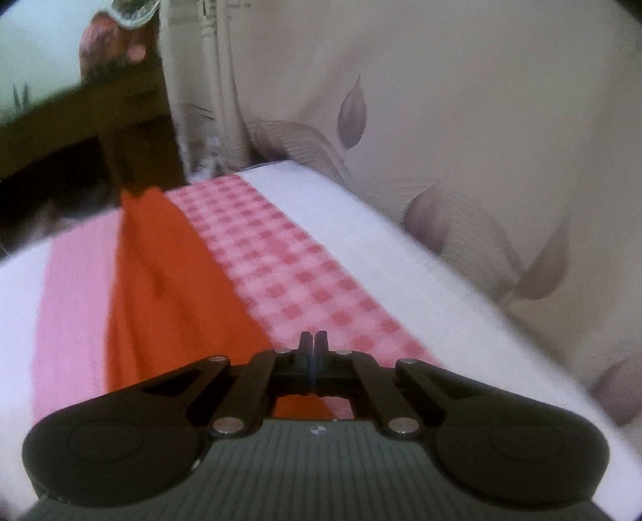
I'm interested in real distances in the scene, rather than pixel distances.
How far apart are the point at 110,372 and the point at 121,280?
120 mm

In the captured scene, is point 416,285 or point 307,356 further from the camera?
point 416,285

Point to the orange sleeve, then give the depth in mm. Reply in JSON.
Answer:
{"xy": [161, 261], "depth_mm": 316}

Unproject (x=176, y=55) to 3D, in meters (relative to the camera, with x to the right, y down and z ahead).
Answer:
(-0.366, -0.537, 0.538)

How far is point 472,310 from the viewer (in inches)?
11.15

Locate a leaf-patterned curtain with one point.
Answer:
(441, 120)

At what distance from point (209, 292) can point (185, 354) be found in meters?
0.075

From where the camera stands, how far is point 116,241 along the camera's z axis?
0.340m

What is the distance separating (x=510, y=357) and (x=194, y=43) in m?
0.823

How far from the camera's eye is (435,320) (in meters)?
0.273

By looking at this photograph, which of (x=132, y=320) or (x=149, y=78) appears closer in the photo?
(x=132, y=320)

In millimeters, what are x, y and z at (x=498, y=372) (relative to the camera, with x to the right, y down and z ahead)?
(161, 95, 227)

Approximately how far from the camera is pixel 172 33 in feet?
1.635

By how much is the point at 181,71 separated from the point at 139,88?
0.490 feet

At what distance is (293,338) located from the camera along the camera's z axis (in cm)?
25.7

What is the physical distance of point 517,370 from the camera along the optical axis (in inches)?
8.94

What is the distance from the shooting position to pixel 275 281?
0.307 m

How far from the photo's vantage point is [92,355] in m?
0.213

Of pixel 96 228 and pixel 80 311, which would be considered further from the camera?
pixel 96 228
